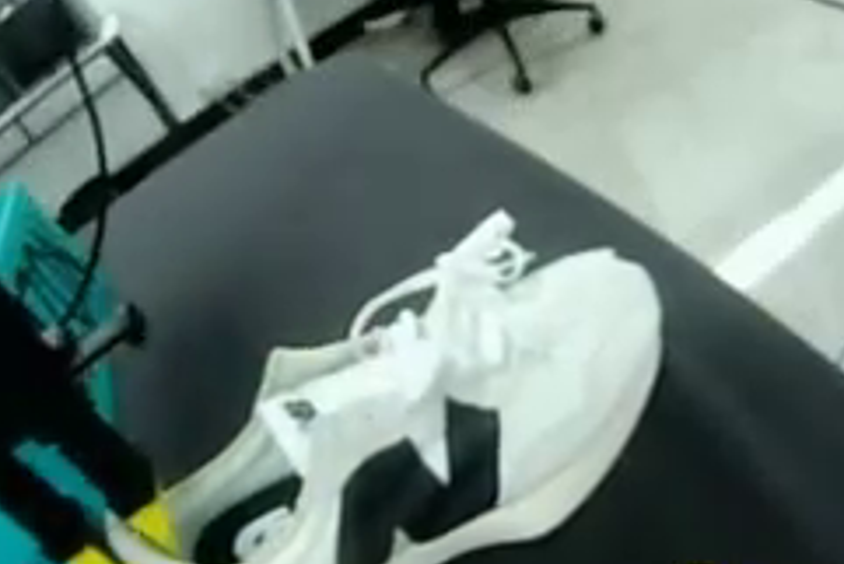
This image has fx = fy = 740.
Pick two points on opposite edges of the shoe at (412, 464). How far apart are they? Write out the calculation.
True span: about 11.6 cm
Edges: (336, 344), (467, 551)
Span in the image = sqrt((467 - 336)^2 + (551 - 344)^2) = 245 px
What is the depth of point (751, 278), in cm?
137.2
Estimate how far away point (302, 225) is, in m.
0.65
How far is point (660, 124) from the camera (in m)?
1.85
